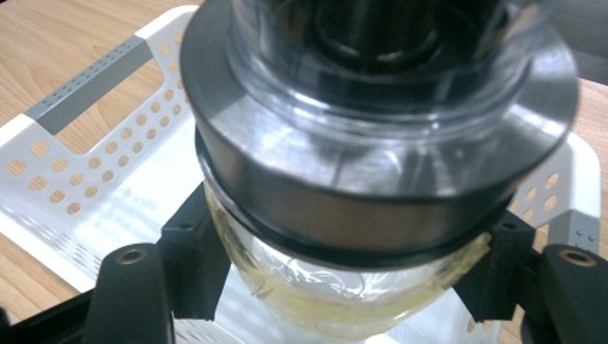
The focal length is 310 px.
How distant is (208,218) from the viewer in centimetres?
7.6

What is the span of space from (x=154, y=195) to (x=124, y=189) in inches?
0.91

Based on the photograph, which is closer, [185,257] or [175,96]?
[185,257]

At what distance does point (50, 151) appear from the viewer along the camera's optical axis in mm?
173

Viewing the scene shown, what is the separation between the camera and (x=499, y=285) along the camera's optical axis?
0.072 meters

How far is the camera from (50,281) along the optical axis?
190 mm

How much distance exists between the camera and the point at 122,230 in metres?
0.206

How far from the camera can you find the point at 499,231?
69mm

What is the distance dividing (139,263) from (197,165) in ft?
0.583

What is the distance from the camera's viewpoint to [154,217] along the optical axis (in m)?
0.211

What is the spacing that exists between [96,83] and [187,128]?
0.251 ft

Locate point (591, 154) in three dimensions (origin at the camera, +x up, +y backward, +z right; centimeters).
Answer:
(0.8, -14.5, 13.4)

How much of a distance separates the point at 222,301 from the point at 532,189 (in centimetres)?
18.3

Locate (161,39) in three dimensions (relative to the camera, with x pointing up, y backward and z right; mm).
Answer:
(88, -207, -95)

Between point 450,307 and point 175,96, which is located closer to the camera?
point 450,307

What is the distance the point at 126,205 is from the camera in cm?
21.5

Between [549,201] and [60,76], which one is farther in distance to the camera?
[60,76]
